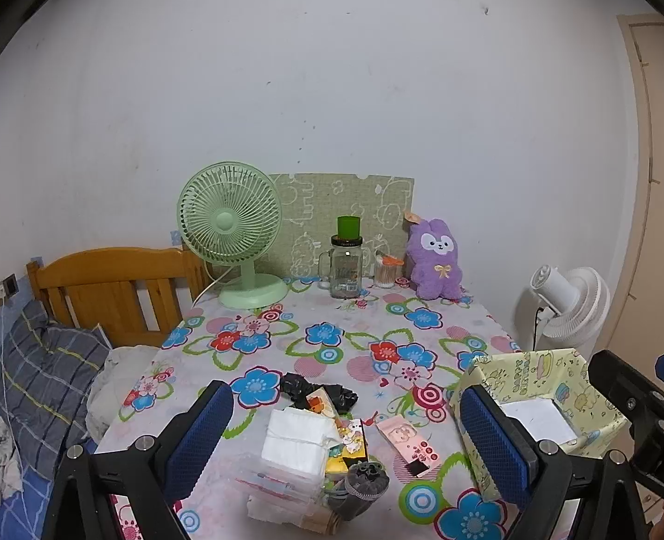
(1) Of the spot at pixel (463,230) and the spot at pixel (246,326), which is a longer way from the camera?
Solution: spot at pixel (463,230)
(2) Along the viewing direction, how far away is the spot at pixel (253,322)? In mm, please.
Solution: 566
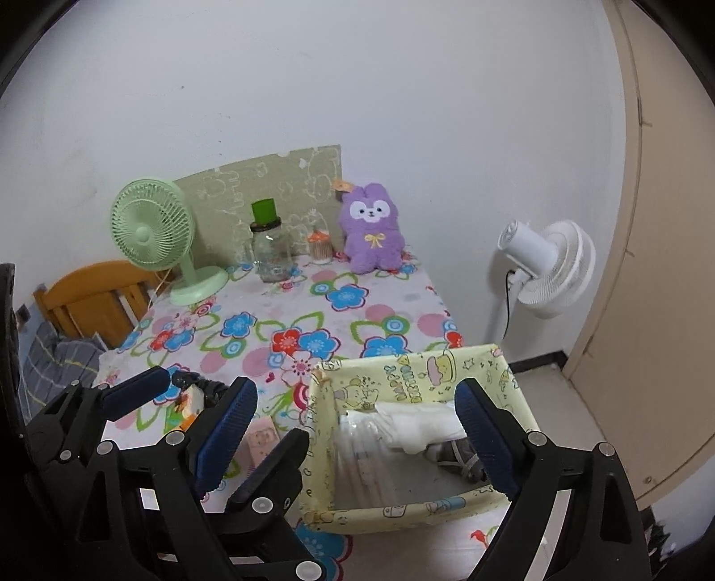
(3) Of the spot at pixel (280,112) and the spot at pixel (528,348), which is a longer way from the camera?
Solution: spot at pixel (528,348)
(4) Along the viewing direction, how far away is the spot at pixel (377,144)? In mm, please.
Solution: 586
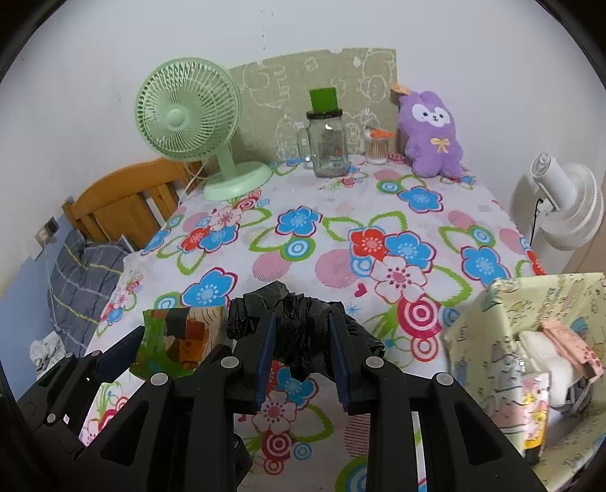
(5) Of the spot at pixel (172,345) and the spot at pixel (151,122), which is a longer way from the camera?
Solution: spot at pixel (151,122)
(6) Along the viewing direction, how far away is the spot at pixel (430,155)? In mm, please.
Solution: 380
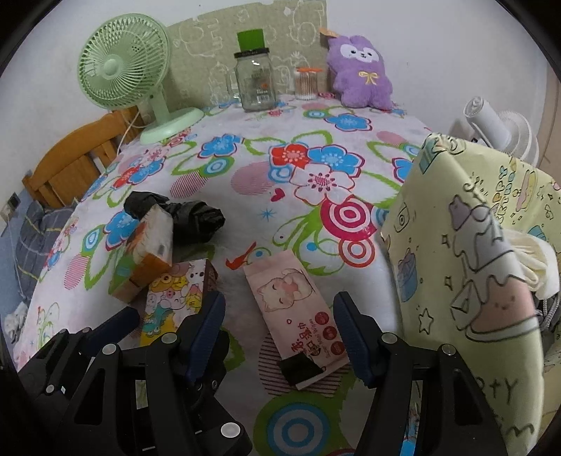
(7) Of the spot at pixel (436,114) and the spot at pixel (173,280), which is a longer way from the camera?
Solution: spot at pixel (436,114)
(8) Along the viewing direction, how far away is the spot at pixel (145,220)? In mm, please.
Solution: 146
